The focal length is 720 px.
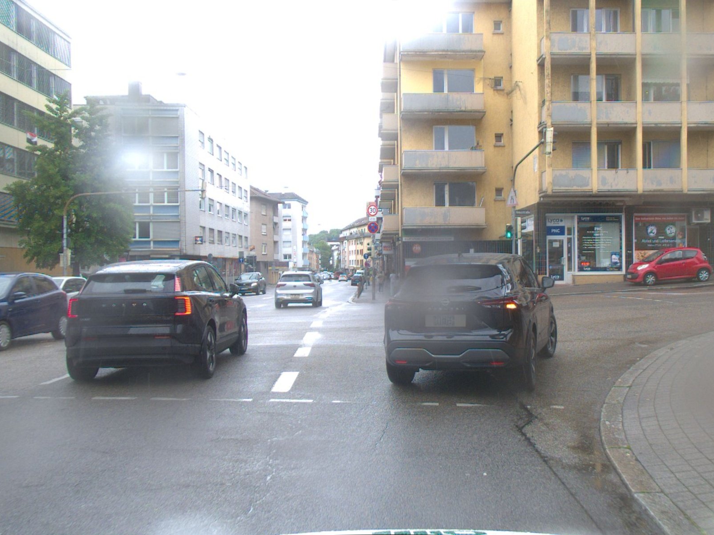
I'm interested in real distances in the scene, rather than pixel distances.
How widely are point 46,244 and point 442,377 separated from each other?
1681 inches

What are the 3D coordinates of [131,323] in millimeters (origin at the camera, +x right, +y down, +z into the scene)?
(-2663, 640, 8682)

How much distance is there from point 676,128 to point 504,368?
2878 centimetres

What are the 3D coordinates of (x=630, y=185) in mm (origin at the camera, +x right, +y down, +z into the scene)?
(12328, -3524, 31899)

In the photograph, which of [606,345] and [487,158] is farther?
[487,158]

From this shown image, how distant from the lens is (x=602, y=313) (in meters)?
17.9

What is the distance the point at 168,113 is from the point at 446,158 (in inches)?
1272

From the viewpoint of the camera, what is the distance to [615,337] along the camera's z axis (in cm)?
1330

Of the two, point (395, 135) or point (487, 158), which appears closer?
point (487, 158)

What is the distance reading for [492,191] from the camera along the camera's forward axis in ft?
129

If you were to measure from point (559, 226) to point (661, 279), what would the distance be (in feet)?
18.1

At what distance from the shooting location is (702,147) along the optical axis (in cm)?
3304

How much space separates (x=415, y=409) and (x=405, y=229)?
3160 cm

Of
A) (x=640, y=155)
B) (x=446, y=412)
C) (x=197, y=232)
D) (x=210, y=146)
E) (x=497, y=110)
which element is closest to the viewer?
(x=446, y=412)

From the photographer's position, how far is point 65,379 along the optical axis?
28.2 feet

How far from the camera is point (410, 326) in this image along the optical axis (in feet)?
27.0

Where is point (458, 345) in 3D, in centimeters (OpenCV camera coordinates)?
(113, 83, 799)

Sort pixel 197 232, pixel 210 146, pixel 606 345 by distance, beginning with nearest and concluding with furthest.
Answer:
pixel 606 345
pixel 197 232
pixel 210 146

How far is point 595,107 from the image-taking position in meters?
31.8

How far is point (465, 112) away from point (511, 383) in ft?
103

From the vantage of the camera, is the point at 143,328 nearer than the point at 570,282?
Yes

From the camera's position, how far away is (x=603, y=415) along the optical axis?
23.8 feet

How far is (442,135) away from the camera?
4361 cm
